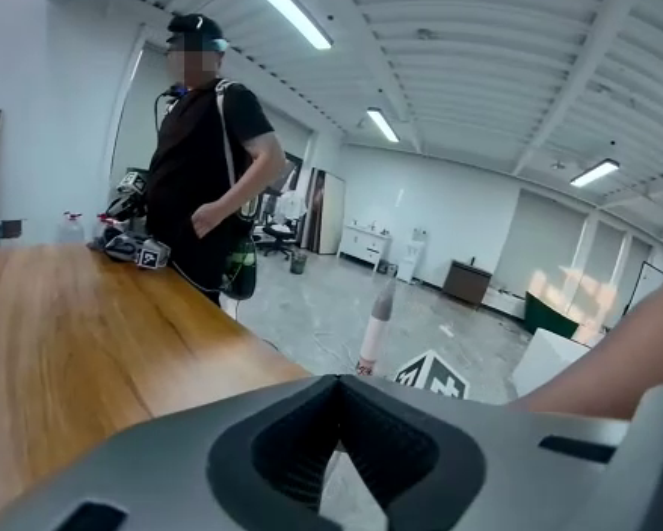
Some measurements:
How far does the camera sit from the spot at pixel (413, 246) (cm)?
459

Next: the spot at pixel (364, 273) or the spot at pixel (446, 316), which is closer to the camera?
spot at pixel (446, 316)

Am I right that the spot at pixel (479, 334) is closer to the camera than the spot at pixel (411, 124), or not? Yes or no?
Yes.

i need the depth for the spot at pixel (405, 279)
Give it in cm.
471

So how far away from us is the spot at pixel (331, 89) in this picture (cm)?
315

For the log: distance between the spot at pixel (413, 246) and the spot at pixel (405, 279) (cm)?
73

